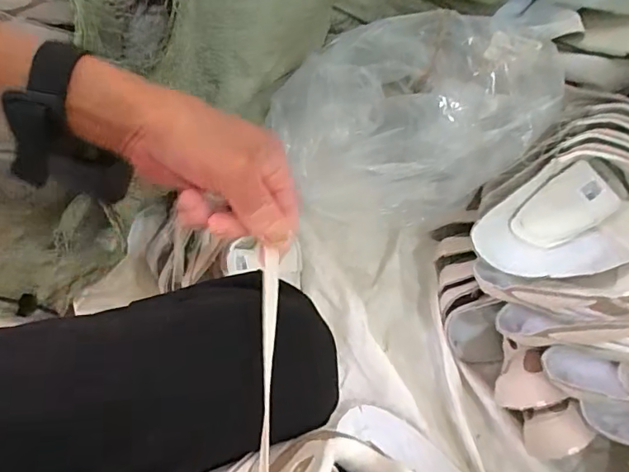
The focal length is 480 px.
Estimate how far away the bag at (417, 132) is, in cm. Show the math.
Opposite edges: (268, 114), (559, 114)
True size ~ 45.2 cm
Size in the image = 559 - 268 = 291 px
Depth = focal length * true size / size in the image = 480 * 45.2 / 291 = 74.6 cm
